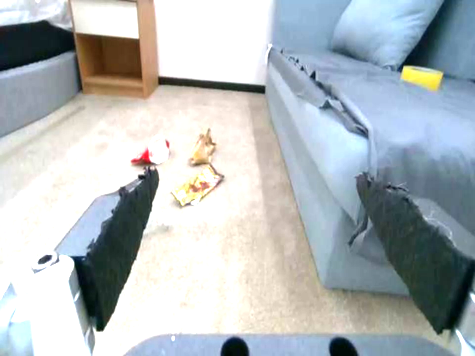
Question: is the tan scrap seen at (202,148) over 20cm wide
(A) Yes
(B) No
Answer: (B) No

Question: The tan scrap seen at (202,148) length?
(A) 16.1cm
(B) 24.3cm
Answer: (A) 16.1cm

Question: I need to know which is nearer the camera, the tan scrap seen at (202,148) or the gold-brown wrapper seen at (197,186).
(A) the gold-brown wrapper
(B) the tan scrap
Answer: (A) the gold-brown wrapper

